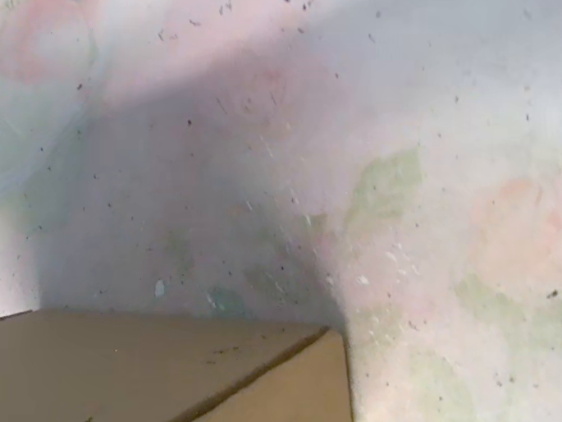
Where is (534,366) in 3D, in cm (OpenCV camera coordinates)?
(10.4, 6.0, 25.4)

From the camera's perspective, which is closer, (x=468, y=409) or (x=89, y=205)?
(x=468, y=409)

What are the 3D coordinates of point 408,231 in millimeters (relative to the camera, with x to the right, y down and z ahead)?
(59, 9, 280)

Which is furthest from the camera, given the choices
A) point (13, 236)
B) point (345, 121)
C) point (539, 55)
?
point (13, 236)

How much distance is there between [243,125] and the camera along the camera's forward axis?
332 millimetres

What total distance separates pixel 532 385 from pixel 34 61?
42.0cm

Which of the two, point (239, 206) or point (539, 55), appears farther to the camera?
point (239, 206)

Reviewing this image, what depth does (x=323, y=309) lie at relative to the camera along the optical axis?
12.07 inches

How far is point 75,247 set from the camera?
0.425m

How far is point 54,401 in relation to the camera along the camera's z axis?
224 mm

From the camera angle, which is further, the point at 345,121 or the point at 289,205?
the point at 289,205

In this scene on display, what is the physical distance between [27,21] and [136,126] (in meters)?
0.175

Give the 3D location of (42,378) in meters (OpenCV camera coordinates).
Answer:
(-0.114, 0.075, 0.255)

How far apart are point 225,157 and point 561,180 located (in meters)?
0.177

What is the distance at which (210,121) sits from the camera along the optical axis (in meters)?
0.346

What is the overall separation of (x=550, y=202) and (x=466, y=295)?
5.2 cm

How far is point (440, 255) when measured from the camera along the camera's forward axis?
272mm

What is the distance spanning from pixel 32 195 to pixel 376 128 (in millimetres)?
316

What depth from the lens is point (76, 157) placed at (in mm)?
423

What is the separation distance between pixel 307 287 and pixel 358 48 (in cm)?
12.2

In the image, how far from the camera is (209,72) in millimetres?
346

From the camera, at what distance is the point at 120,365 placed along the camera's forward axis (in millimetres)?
265

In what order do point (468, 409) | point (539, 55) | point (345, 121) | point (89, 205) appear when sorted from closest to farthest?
1. point (539, 55)
2. point (468, 409)
3. point (345, 121)
4. point (89, 205)
